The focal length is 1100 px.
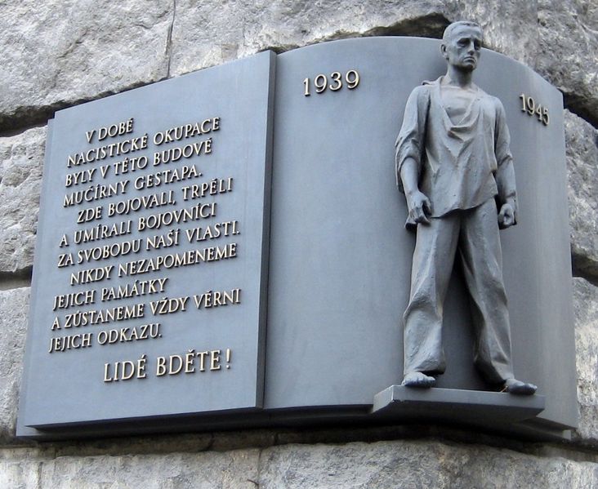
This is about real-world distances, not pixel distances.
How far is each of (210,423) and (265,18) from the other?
1.80m

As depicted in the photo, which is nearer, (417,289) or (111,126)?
(417,289)

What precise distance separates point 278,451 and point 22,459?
1.36 m

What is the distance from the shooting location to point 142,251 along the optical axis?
461 cm

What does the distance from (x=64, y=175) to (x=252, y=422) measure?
157 cm

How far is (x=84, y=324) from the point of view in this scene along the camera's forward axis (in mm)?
4668

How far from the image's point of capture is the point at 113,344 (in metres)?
4.55

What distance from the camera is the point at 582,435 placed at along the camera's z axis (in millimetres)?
4570

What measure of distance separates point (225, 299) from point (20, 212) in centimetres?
148

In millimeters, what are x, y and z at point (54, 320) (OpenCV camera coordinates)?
(-1061, 329, 4773)

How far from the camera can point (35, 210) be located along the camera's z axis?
5223mm

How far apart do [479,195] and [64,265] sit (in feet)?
6.21

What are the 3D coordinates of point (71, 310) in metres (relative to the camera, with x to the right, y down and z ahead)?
(-0.98, 0.28, 4.74)

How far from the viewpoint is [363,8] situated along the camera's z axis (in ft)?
15.4

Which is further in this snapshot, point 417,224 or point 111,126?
point 111,126

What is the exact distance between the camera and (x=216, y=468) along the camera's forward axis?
428 centimetres

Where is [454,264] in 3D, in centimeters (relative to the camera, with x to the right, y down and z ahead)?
(58, 8, 407)

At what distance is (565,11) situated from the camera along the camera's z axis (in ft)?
17.3

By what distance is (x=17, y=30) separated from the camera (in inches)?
225

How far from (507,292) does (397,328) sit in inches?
19.0
